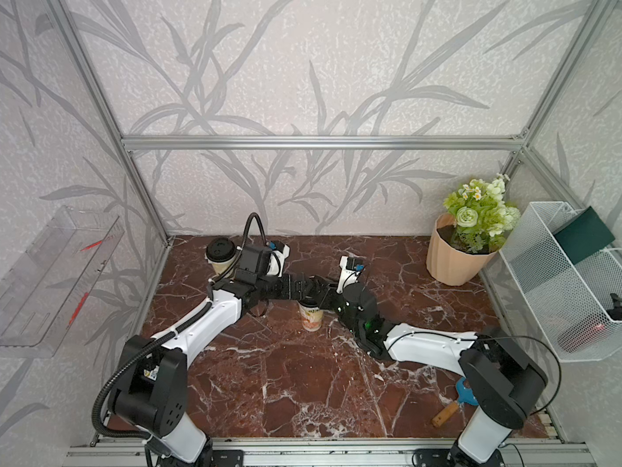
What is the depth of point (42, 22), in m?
0.701
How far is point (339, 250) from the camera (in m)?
1.188
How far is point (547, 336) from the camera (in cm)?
74.5
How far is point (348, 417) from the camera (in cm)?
82.4
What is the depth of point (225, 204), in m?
1.162
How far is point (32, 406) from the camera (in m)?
0.683
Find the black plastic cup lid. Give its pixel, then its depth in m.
(217, 249), 0.940 m
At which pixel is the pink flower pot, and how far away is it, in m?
(452, 265), 0.994 m
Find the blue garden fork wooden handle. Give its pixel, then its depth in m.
(443, 415), 0.815 m
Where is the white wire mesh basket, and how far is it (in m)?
(580, 292), 0.645 m
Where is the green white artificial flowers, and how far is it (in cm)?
(481, 212), 88.6 cm
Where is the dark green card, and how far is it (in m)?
(587, 234), 0.733 m
